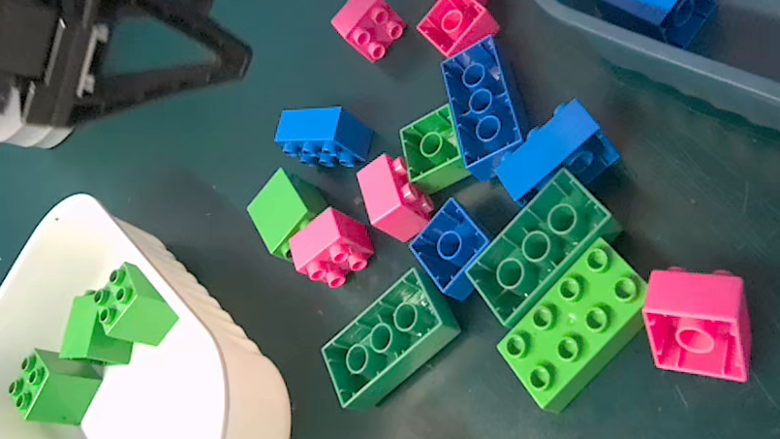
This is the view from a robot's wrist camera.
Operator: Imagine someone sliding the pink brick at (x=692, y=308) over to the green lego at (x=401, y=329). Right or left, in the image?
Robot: left
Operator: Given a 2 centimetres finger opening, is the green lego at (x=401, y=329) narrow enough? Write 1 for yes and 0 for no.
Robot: 0
